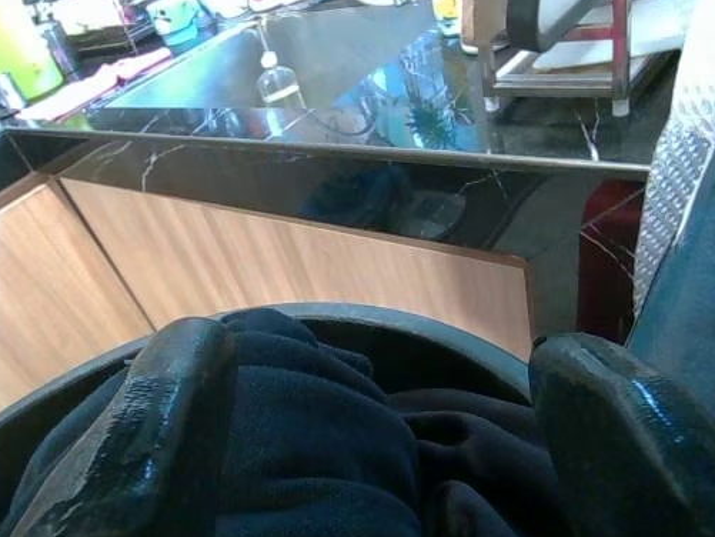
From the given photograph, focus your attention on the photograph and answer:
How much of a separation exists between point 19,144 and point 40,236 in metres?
0.180

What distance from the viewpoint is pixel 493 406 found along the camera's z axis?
15.3 centimetres

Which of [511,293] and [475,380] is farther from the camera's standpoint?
[511,293]

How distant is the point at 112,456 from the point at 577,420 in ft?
0.207

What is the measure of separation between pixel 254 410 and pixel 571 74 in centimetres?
42.0

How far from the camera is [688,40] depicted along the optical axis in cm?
26.2

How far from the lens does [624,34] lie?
39.7cm

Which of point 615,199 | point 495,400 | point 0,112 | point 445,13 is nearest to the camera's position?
point 495,400

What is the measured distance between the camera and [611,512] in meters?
0.075

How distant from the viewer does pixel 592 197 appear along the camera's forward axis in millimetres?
416

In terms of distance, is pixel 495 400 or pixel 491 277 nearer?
pixel 495 400

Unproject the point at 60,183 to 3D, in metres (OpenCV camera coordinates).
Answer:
(-0.588, -0.168, 1.126)

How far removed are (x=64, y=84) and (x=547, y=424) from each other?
1.384 m

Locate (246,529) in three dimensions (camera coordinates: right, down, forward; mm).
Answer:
(-21, 49, 105)

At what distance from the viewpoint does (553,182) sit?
0.428m

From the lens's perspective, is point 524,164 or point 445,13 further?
point 445,13

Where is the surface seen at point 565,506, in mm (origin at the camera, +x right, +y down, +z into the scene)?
(33, 37, 91)

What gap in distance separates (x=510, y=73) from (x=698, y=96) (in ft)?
0.809

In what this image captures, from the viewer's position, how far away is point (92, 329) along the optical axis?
1.245 meters

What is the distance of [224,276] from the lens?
94.0 cm

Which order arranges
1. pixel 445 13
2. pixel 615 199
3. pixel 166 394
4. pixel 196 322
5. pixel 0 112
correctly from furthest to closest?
pixel 0 112 → pixel 445 13 → pixel 615 199 → pixel 196 322 → pixel 166 394

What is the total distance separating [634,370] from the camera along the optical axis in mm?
80

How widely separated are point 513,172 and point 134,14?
1.153 m
